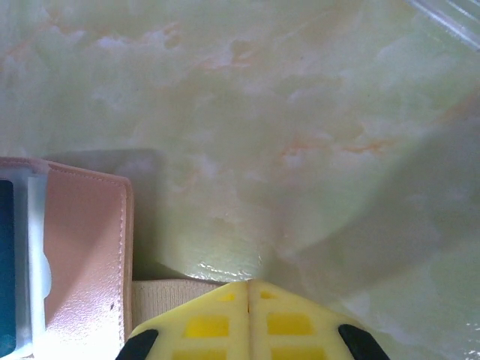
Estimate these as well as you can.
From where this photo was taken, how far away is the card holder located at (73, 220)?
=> Looking through the camera, the card holder located at (73, 220) is about 4.6 inches away.
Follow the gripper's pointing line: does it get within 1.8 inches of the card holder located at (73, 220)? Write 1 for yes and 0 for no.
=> 0
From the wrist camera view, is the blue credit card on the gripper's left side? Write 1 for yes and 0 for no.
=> 1
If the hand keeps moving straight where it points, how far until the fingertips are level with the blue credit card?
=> Depth-wise, along the approach, the blue credit card lies in front of the fingers by 1.3 inches.
